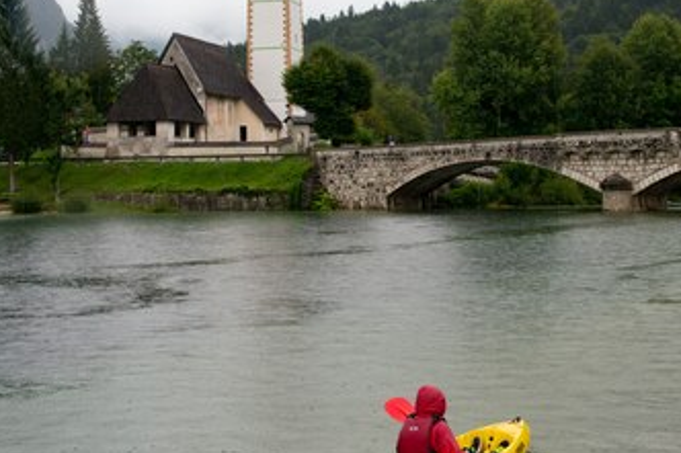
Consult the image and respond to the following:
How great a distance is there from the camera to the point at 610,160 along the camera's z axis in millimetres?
67061

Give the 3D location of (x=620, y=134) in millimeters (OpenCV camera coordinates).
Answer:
(17173, -5657, 66124)

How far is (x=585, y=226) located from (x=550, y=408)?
4003 cm

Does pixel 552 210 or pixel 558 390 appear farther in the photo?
pixel 552 210

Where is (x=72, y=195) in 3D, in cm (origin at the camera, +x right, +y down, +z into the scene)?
(-1950, -227, 8118)

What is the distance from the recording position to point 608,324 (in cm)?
2366

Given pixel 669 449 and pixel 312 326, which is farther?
pixel 312 326

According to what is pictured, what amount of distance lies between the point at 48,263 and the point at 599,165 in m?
38.3

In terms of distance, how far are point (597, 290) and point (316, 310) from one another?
7956mm

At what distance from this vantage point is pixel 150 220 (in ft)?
223

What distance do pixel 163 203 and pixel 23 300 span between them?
47.9 m

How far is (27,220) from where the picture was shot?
6964cm

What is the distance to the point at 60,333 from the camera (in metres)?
24.8

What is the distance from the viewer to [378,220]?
66048 millimetres

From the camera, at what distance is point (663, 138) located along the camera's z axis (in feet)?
211

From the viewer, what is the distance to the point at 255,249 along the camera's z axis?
4519cm

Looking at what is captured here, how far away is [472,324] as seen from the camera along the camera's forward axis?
24.5 meters

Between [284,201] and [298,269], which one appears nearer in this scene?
[298,269]

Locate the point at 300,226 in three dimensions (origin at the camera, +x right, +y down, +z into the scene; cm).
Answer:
(-215, -1, 5981)

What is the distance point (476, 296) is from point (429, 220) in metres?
36.6

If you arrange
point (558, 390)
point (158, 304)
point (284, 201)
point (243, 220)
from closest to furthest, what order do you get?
point (558, 390) < point (158, 304) < point (243, 220) < point (284, 201)

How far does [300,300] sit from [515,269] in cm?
932

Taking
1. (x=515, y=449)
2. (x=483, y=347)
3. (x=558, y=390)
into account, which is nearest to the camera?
(x=515, y=449)
